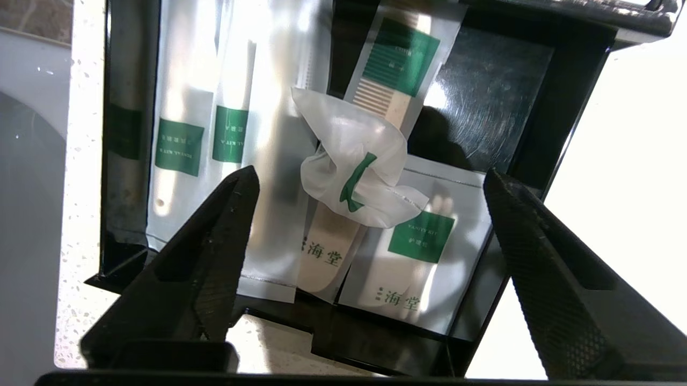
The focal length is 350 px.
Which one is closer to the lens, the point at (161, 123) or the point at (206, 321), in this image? the point at (206, 321)
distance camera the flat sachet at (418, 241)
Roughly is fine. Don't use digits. seven inches
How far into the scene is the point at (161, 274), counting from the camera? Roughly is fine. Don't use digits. three inches
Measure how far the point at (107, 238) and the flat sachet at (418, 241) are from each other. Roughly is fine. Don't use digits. seven inches
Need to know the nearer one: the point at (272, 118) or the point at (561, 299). the point at (561, 299)
